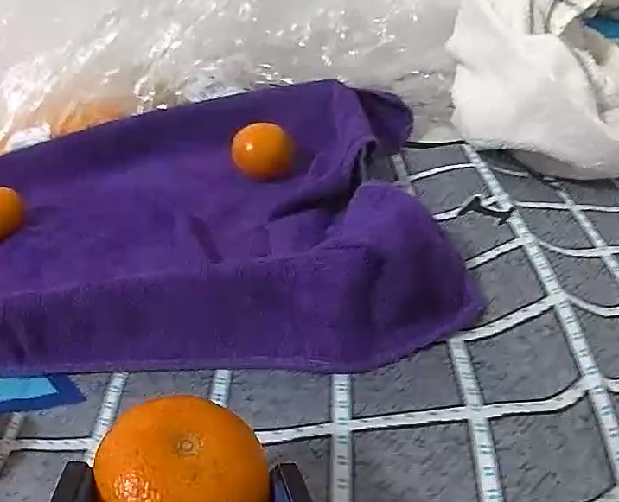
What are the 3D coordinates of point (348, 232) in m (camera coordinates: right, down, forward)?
(0.014, -0.006, 0.186)

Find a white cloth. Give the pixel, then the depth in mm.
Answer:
(552,73), 241 mm

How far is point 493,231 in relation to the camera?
22.7cm

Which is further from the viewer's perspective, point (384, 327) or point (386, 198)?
point (386, 198)

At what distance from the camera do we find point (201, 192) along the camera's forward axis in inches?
11.97

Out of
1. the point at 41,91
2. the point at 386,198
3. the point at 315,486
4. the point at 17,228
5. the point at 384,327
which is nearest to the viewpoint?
the point at 315,486

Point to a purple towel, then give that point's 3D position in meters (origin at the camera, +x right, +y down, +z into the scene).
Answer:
(155,273), at (-0.054, 0.008, 0.183)

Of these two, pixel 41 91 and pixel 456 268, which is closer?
pixel 456 268

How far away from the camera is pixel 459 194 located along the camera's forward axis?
259 millimetres

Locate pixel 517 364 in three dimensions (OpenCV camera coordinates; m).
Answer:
(0.072, 0.035, 0.168)

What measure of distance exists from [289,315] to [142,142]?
8.96 inches

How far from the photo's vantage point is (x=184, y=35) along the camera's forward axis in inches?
16.62

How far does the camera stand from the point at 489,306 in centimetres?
19.4

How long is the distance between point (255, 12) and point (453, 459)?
380mm

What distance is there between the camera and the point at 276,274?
0.578 ft

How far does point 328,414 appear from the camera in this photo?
164mm

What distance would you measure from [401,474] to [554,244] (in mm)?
130

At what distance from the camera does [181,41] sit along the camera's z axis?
42.2cm

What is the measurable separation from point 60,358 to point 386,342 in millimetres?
127
